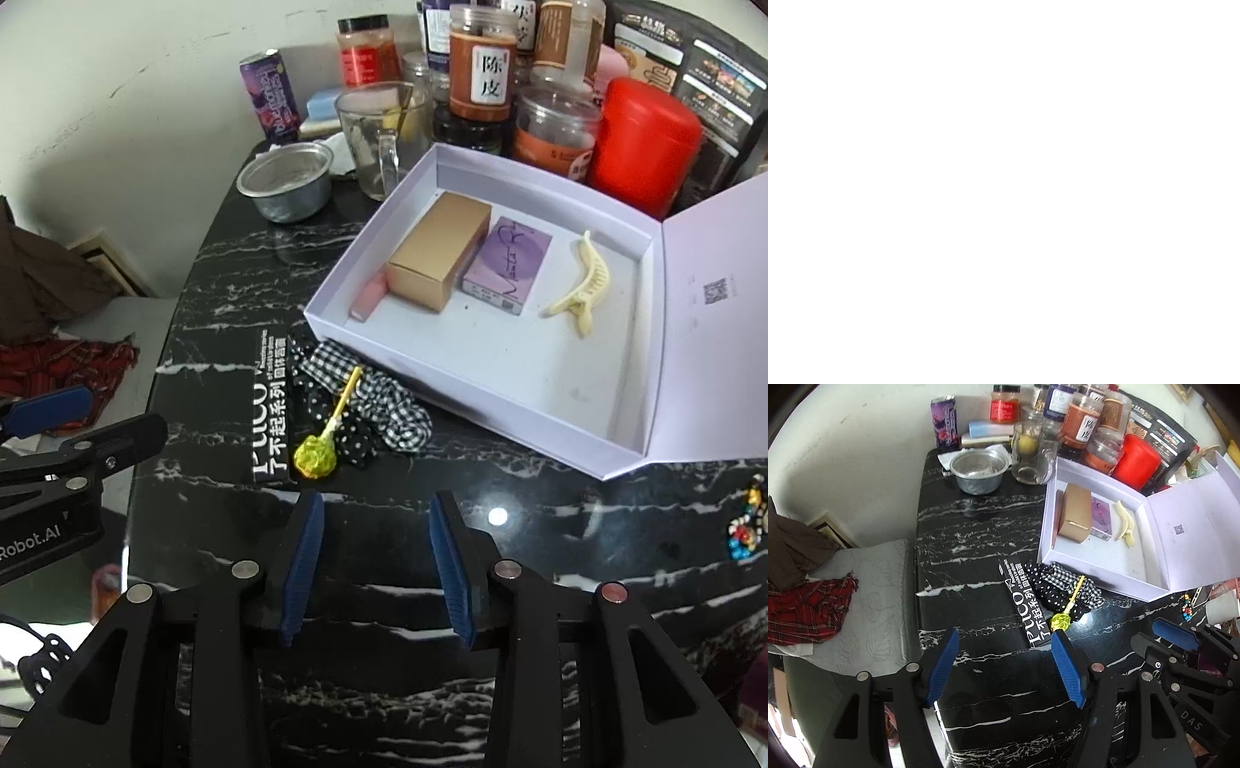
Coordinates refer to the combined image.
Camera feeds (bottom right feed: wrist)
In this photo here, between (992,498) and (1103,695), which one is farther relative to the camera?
(992,498)

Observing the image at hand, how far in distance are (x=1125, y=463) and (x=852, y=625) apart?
0.891 m

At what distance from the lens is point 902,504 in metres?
0.507

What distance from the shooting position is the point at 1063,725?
0.590 feet

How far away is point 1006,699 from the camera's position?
191 millimetres

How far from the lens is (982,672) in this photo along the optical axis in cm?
20.1

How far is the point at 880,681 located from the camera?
6.3cm

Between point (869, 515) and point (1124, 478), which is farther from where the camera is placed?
point (869, 515)

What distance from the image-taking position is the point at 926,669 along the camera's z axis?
7.3 cm

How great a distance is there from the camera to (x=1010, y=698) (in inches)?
7.55

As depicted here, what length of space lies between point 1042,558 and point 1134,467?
0.321 metres

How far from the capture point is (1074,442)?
9.69 inches

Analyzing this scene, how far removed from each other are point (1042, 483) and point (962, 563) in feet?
0.631

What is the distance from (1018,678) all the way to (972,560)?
168 mm

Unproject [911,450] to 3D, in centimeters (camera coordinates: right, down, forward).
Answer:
(-24.6, -35.6, 34.0)

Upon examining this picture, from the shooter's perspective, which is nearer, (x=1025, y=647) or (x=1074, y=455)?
(x=1025, y=647)

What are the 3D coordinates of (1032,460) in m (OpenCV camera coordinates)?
(0.048, -0.203, 0.248)
